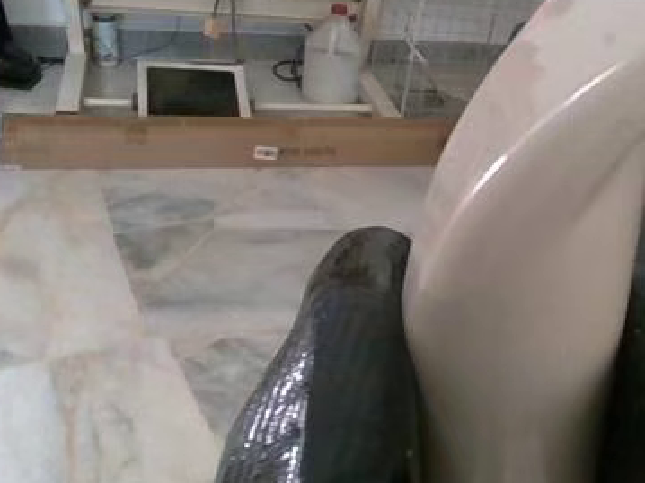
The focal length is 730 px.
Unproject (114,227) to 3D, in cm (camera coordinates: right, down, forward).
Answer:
(-37.1, -2.6, 133.6)

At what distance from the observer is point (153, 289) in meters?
1.201

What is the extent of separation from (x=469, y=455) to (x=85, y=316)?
1131 mm

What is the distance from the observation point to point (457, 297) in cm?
6.0

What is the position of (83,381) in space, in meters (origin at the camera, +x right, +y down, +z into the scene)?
(-0.326, 0.192, 1.023)

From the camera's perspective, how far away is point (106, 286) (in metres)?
1.198

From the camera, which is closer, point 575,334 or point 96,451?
point 575,334

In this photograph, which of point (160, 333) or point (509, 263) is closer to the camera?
point (509, 263)

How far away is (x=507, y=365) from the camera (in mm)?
62

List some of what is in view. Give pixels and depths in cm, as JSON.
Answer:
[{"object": "cream dustpan handle", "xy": [583, 187], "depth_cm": 5.4}]

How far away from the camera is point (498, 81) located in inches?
2.45

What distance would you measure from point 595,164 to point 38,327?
1.142 m

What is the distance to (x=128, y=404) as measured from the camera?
39.24 inches

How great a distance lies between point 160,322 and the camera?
1.138 m

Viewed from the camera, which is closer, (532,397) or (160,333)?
(532,397)

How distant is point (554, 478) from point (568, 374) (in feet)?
0.048

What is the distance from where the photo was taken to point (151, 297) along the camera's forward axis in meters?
1.183
